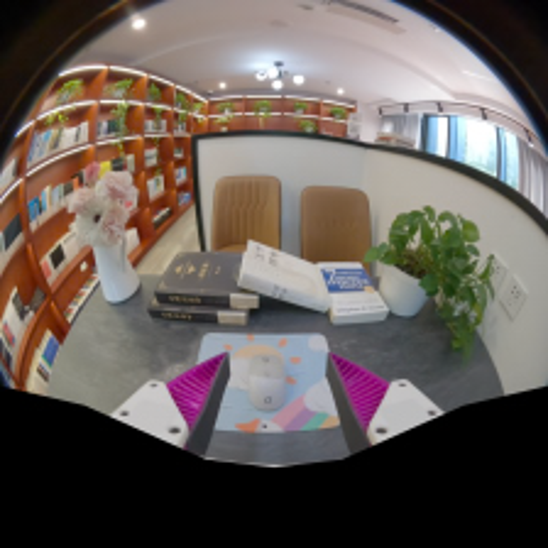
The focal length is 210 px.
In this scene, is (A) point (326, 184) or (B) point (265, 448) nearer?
(B) point (265, 448)

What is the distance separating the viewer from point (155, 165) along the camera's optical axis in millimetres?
2202

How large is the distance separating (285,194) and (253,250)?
97.2 cm

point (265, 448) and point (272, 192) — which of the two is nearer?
point (265, 448)

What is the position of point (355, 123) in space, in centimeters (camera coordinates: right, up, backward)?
(54.4, 100.0, -108.6)

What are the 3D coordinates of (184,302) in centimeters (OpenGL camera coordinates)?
(-19.4, -6.2, -43.3)

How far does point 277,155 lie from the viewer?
1200mm

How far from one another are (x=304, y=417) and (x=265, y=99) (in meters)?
4.797

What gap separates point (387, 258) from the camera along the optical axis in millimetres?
406

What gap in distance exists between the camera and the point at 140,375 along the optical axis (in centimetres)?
31.3

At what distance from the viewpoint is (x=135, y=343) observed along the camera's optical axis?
1.225ft

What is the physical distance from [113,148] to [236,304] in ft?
6.984

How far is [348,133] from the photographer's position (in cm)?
115.9

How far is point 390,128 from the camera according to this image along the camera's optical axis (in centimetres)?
298.8

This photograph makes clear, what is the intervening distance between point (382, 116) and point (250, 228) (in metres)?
4.208

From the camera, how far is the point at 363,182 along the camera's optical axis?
1.277 m

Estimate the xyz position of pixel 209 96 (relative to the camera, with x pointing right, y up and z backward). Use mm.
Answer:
(-1336, 3615, -3052)

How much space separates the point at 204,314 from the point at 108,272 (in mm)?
291

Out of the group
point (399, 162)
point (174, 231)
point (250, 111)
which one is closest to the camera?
point (399, 162)

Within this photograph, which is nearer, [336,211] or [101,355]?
[101,355]

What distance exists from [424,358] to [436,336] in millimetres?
96

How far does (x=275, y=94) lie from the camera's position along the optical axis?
313.3 cm

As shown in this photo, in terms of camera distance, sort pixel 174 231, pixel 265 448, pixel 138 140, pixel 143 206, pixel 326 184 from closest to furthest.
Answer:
pixel 265 448, pixel 326 184, pixel 138 140, pixel 143 206, pixel 174 231
